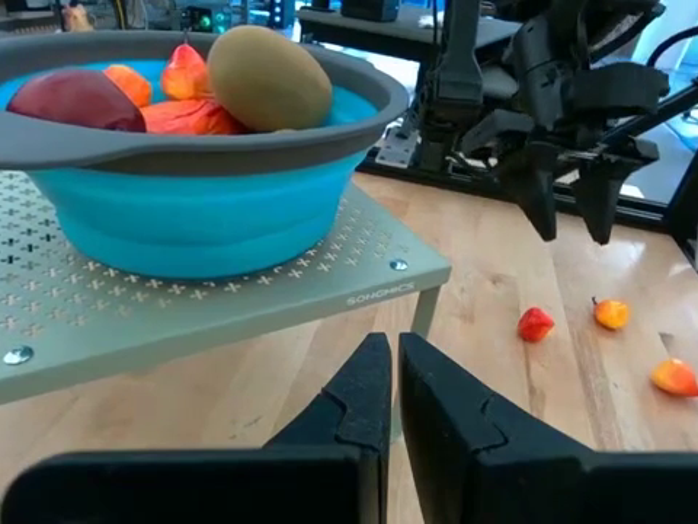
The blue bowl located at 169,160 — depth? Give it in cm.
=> 14.5 cm
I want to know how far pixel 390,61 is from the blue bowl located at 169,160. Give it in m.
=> 1.094 m
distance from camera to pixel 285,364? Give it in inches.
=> 15.2 in
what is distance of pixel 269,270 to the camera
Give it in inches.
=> 9.0 in
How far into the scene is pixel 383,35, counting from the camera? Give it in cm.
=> 107.3 cm
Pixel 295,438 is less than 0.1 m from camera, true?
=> Yes
